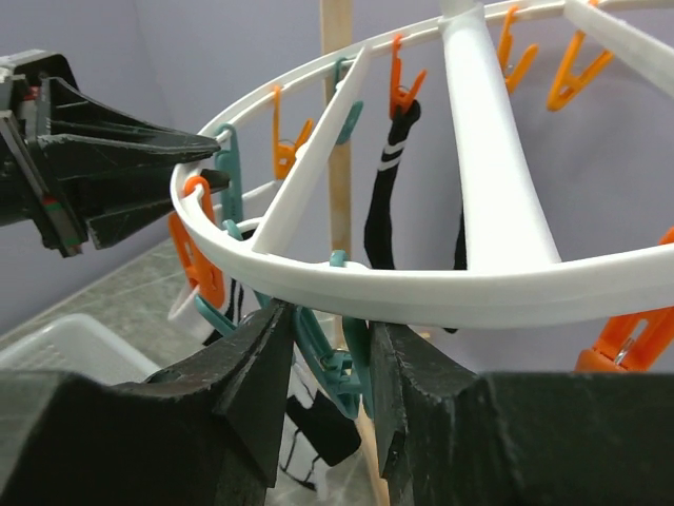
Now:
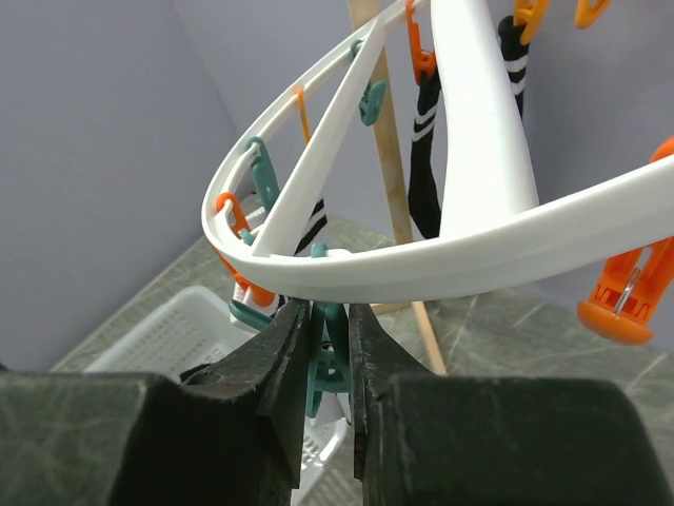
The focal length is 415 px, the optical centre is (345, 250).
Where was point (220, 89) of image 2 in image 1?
[175, 117]
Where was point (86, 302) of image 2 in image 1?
out of view
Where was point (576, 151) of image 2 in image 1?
hidden
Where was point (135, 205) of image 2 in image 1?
hidden
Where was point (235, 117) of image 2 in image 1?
hidden
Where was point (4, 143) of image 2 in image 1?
out of view
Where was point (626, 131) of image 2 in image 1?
[554, 216]
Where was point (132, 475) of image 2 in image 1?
on the gripper
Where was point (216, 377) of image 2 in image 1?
on the gripper
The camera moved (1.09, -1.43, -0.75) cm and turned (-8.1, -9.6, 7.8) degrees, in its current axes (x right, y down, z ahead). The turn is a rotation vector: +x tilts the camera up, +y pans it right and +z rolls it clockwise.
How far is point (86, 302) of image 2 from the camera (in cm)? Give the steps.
Match in image 1: out of view, so can't triangulate
Estimated depth ≈ 78.0 cm
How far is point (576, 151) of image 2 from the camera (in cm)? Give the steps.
Match in image 1: hidden, so can't triangulate
Estimated depth ≈ 42.6 cm
